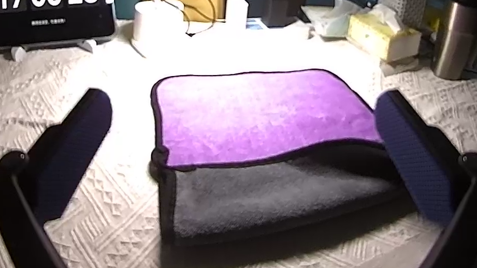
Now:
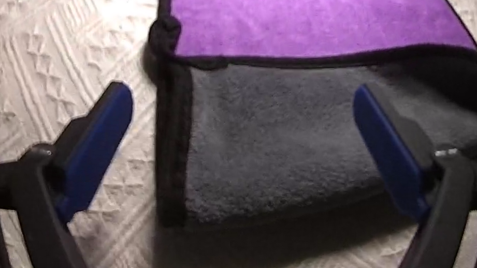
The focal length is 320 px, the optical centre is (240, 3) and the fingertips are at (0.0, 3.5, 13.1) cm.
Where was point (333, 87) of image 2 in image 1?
[262, 175]
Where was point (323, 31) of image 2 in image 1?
[259, 145]
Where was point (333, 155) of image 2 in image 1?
[254, 206]
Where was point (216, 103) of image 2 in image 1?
[190, 187]
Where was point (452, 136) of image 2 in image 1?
[345, 193]
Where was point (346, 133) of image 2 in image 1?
[267, 197]
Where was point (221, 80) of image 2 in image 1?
[193, 176]
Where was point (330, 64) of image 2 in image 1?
[260, 163]
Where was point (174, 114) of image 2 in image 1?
[167, 192]
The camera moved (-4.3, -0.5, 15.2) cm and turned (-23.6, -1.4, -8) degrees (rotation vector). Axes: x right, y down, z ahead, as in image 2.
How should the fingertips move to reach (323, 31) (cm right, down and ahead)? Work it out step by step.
Match in image 1: (259, 145)
Lens distortion: large, but it has little effect on this depth
With the camera's turn undone = (259, 145) rotated by (23.6, 1.4, 8) degrees = (255, 7)
Disparity in x = 255 - 323 = -68 px
Pixels from centre = 255 - 240 = 15 px
Depth = (focal length · move right - pixels from centre · move ahead) / disparity = (320 · (-4.3) - 15 · 15.2) / (-68) = (-1376 - 228) / (-68) = -1604 / (-68) = 23.6 cm
Right of the camera ≈ 6.4 cm
Down from the camera ≈ 2.2 cm
From the fingertips = (right, down, depth) - fingertips = (6.4, 2.2, 23.6) - (0.0, 3.5, 13.1) = (6.4, -1.3, 10.5) cm
If I closed now, would that point be between the fingertips? no
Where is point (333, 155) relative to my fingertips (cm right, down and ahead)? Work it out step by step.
Match in image 1: (254, 206)
Lens distortion: too large to triangulate
Estimated depth ≈ 13.7 cm
Right of the camera ≈ 4.5 cm
Down from the camera ≈ 7.4 cm
From the fingertips = (right, down, depth) - fingertips = (4.5, 7.4, 13.7) - (0.0, 3.5, 13.1) = (4.5, 3.9, 0.6) cm
If I closed now, would that point be between the fingertips? no
